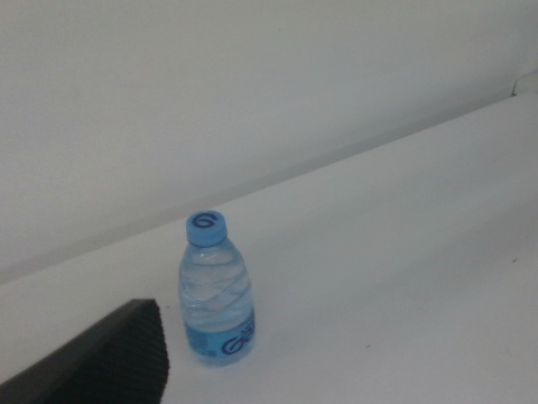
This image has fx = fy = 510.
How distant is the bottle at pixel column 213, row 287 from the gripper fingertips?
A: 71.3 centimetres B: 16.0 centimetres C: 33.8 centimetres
C
